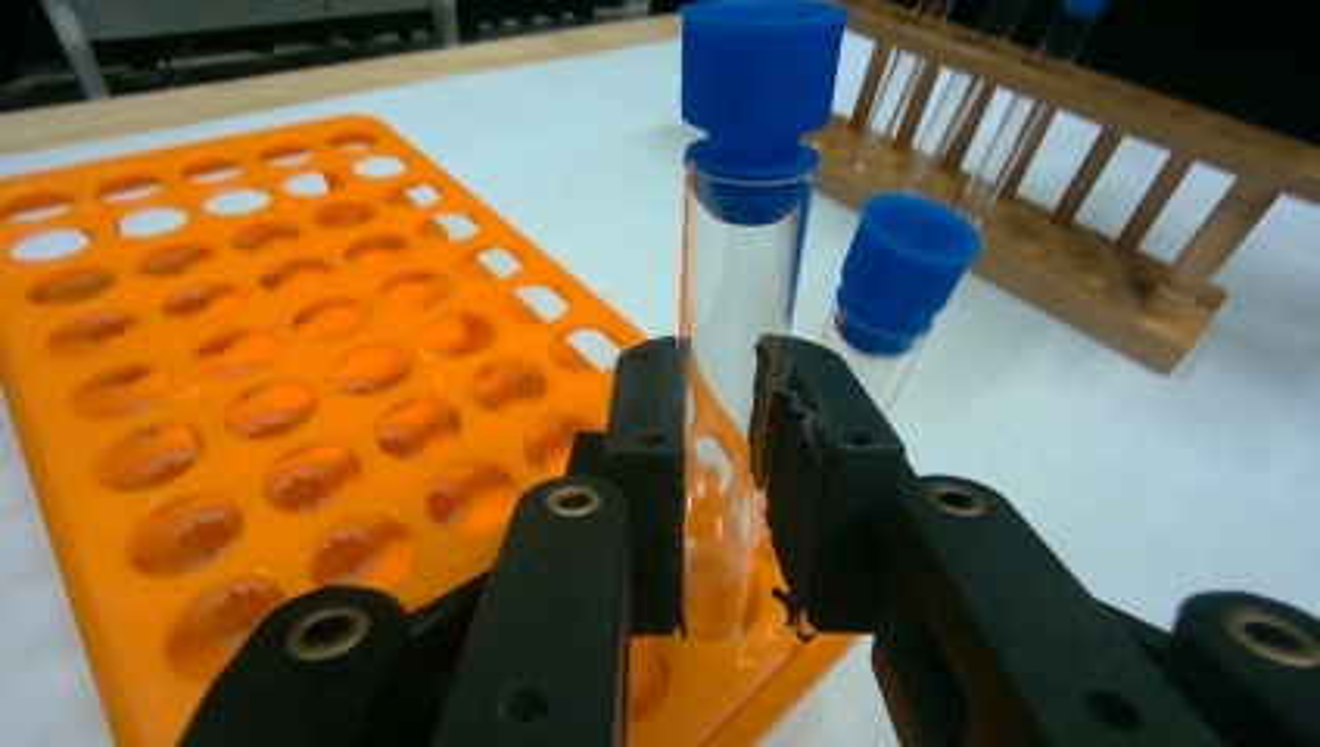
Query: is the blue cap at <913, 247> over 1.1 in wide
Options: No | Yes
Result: No
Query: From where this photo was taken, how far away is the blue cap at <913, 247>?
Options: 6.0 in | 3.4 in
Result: 3.4 in
